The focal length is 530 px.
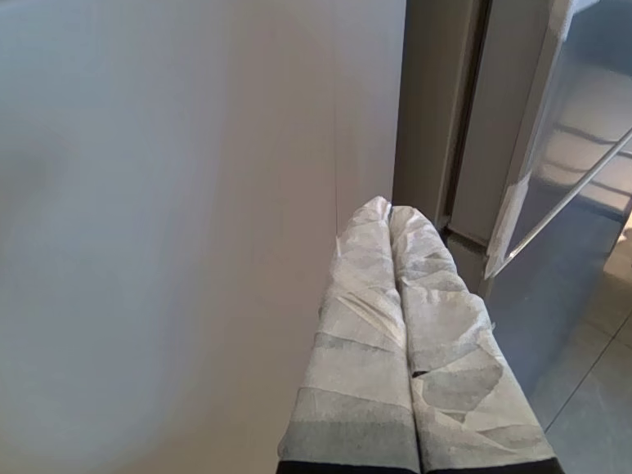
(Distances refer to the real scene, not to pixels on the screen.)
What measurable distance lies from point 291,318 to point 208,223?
141 mm

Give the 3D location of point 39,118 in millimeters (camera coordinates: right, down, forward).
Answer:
(-105, -45, 208)

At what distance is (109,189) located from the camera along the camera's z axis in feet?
0.80

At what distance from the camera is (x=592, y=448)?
1106mm

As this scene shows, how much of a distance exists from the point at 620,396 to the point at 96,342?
125.6cm

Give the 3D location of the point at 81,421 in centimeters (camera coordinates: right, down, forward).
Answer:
(-13.2, 10.4, 30.1)

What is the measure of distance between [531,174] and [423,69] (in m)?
0.11

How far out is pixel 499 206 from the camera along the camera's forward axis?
406mm

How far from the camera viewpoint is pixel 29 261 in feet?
0.76

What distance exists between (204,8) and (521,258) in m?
0.38

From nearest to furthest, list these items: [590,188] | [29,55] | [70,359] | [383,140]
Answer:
[29,55]
[70,359]
[383,140]
[590,188]

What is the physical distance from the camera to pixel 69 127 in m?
0.22

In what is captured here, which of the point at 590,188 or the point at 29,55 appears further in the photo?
the point at 590,188

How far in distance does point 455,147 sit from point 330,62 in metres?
0.14

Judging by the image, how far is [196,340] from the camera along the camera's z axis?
0.34 m

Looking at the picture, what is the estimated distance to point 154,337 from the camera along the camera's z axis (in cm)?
31.2

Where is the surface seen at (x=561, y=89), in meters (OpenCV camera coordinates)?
(0.163, -0.098, 0.349)

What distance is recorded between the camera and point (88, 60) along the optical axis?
21.0cm

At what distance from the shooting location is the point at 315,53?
0.971 ft

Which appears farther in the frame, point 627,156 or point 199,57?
point 627,156

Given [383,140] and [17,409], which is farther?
[383,140]

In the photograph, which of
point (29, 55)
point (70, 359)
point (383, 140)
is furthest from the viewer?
point (383, 140)

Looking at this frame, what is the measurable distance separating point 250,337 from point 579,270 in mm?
617
